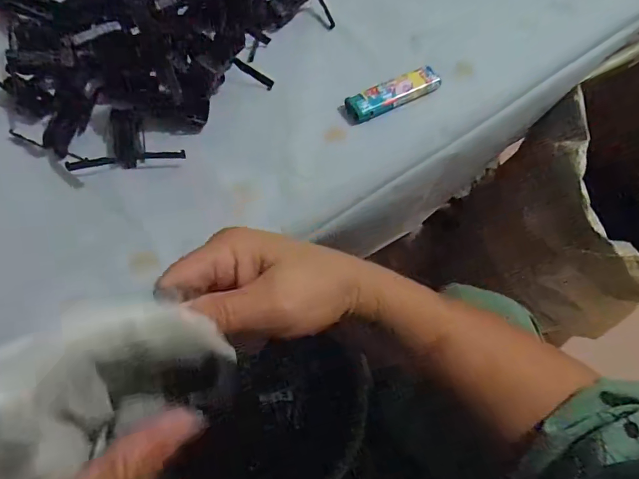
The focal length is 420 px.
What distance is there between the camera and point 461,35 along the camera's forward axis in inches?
15.13

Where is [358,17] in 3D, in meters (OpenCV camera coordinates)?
(0.035, -0.206, 0.395)

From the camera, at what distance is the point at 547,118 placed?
0.43 m

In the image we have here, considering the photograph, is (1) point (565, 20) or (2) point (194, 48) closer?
(2) point (194, 48)

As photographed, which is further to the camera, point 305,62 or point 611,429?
point 305,62

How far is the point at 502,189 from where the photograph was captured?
467mm

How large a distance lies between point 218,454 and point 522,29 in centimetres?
52.4

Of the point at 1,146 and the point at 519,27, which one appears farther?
the point at 519,27

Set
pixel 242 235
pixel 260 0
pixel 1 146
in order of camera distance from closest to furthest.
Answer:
pixel 242 235
pixel 1 146
pixel 260 0

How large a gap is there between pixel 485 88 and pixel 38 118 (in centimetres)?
36.1

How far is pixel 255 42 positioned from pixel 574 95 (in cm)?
30.3

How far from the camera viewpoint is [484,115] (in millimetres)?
355

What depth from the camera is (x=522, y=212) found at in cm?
44.8

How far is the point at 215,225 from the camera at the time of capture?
0.29 meters

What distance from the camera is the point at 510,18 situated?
396 millimetres

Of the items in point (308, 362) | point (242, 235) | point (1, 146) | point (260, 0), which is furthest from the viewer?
point (308, 362)

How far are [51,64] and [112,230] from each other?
0.16m

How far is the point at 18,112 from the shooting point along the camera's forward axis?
32.1 cm

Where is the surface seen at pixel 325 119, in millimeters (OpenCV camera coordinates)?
(4, -95, 334)

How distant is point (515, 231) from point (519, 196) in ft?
0.13

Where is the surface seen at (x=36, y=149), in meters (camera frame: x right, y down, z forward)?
(-0.214, -0.068, 0.312)

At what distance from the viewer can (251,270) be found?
215mm

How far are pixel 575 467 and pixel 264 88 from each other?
32.7cm
